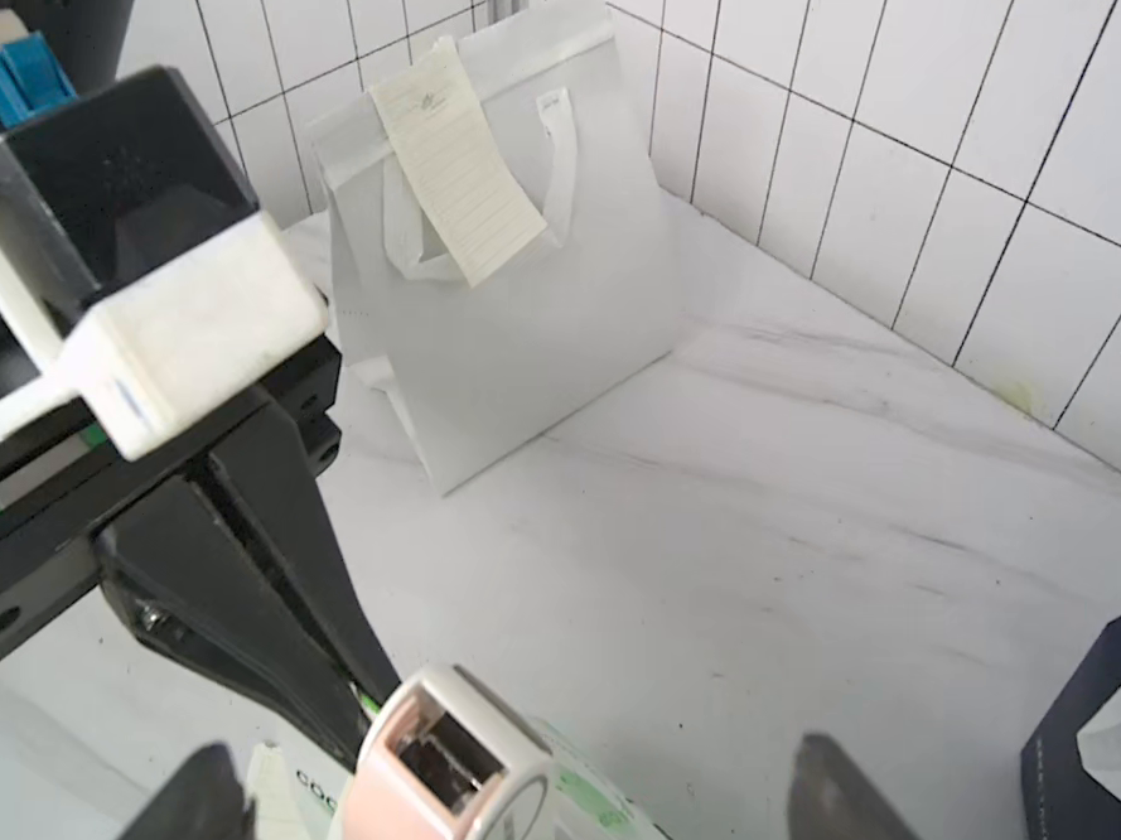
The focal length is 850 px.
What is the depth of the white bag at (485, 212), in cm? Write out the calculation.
True size ~ 26.0 cm
Edge pixels: (428, 48), (560, 423)
Apparent size = sqrt((560 - 428)**2 + (423 - 48)**2) = 398 px
Depth = focal length * true size / apparent size = 850 * 26.0 / 398 = 55.5 cm
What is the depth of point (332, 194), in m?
0.486
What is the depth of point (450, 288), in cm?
54.2
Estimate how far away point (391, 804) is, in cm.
14.6
